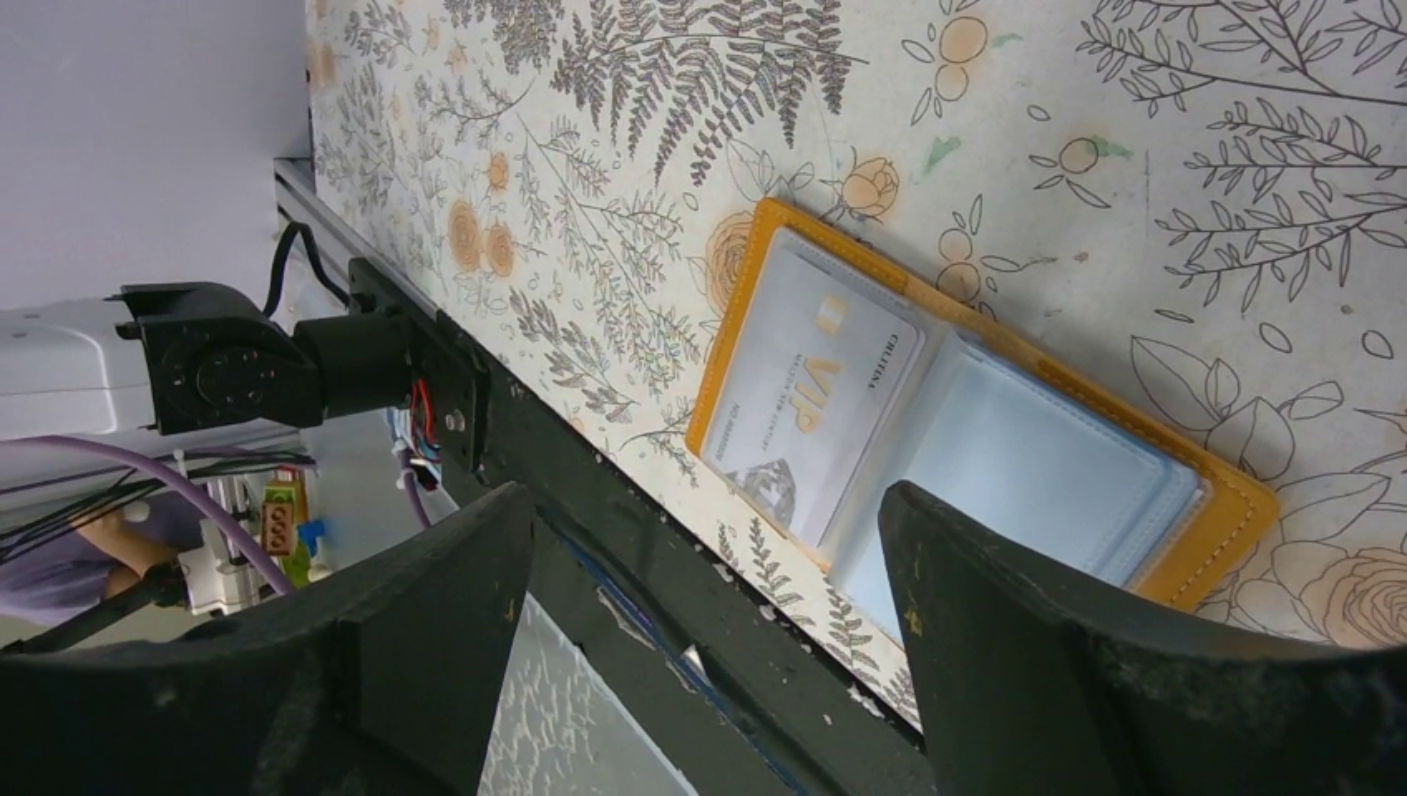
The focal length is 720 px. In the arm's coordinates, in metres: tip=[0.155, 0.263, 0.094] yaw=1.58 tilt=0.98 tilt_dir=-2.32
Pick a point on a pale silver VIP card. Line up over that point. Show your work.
Pale silver VIP card: pixel (828, 349)
Spot straight below the gripper: (912, 421)
Error right in the image ≈ -0.030 m
Error up in the image ≈ 0.016 m
Image right, in the arm's axes = (cos(yaw), sin(yaw)) = (cos(1.58), sin(1.58)) = (-0.009, 1.000)
Image up, in the arm's axes = (-sin(yaw), cos(yaw)) = (-1.000, -0.009)
Move = error right × image right + error up × image up = -0.030 × (-0.009, 1.000) + 0.016 × (-1.000, -0.009) = (-0.016, -0.030) m
Goal = tip + move = (0.155, 0.263) + (-0.016, -0.030) = (0.139, 0.233) m
Distance to move = √((-0.016)² + (-0.030)²) = 0.034 m
Lined up before the move (within 0.02 m)? 0.034 ≥ 0.02, so no
